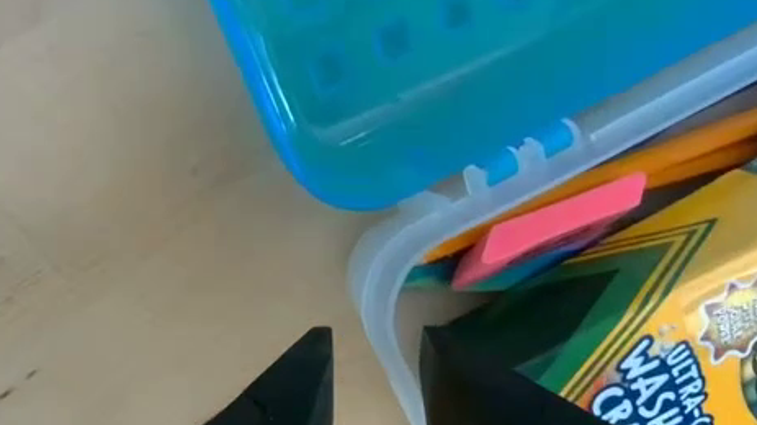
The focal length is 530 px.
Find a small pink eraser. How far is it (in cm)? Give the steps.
Location: (532, 232)
Edges: (458, 266), (647, 181)
Span in the image = sqrt((647 - 458)^2 + (266 - 181)^2) = 207 px
Physical span ≈ 5.1 cm
Depth = focal length * physical span / span in the image = 530 * 5.1 / 207 = 13.1 cm
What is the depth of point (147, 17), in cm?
10.8
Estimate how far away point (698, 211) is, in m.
0.132
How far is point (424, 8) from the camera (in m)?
0.122
